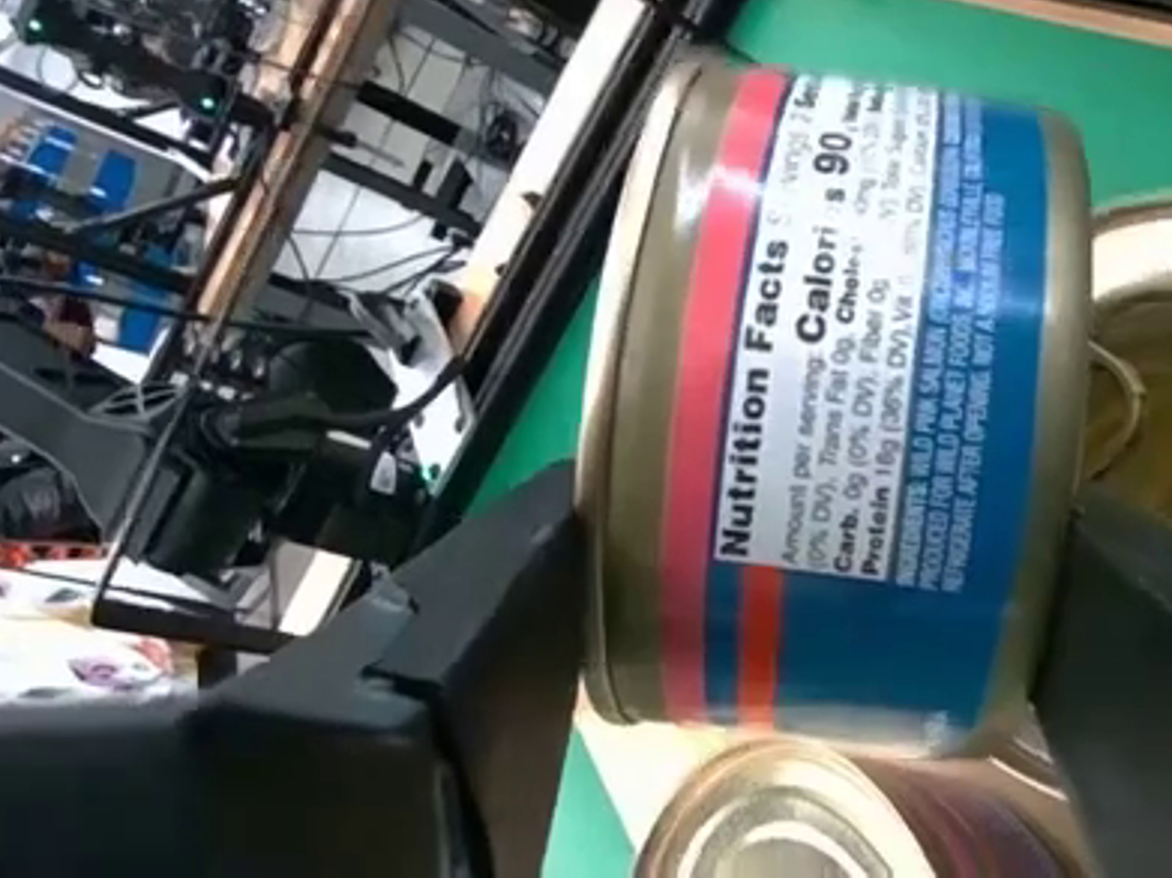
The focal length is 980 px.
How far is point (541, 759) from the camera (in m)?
0.079
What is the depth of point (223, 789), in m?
0.036
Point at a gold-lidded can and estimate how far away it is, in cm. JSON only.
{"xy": [792, 807], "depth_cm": 16.4}
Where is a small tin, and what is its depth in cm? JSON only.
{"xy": [837, 358], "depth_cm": 8.6}
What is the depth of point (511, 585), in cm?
7.3
